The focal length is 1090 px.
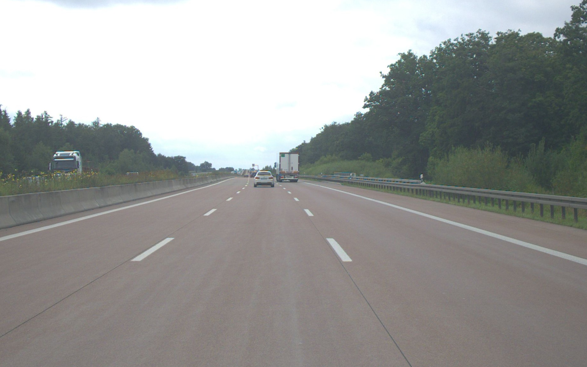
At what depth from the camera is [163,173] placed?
6724 centimetres

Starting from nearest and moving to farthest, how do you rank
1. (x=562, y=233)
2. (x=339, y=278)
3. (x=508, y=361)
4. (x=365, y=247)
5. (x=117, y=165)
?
(x=508, y=361) < (x=339, y=278) < (x=365, y=247) < (x=562, y=233) < (x=117, y=165)

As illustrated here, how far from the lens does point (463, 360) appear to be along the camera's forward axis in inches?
347

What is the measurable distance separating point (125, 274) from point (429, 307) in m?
5.28

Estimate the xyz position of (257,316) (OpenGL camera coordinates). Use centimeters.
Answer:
(-37, -137, -1131)

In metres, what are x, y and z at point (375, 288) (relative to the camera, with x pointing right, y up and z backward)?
(1.06, -1.34, -13.99)

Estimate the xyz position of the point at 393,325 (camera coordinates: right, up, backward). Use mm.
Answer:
(984, -1388, -10730)

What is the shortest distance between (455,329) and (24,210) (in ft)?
69.2

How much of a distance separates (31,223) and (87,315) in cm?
1841

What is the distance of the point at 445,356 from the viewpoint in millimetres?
8990

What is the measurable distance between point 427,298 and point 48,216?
20470mm

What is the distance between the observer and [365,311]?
1177cm

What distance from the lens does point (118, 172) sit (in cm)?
5008

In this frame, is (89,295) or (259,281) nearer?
(89,295)

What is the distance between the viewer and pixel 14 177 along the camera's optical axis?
31485 mm

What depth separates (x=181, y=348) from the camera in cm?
932

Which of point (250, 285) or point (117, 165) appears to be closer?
point (250, 285)

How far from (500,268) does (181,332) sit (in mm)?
7952

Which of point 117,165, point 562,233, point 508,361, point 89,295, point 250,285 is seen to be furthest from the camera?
point 117,165

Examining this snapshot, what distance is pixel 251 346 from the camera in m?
9.40

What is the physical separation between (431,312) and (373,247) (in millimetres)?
9312

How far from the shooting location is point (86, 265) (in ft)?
55.3

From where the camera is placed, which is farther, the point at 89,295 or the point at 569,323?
the point at 89,295
